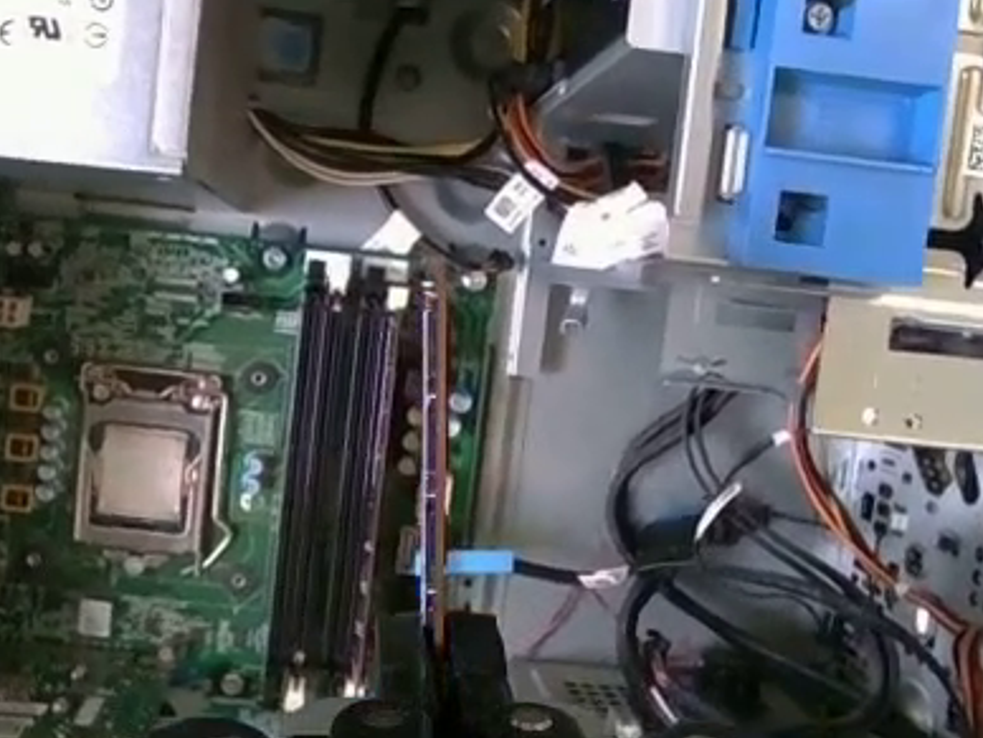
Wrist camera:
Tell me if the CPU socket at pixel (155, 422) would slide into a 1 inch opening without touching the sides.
no
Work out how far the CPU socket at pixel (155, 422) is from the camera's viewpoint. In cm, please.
35.9 centimetres
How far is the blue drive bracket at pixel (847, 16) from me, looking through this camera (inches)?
8.2 inches
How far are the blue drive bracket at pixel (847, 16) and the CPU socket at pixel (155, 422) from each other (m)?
0.251 metres
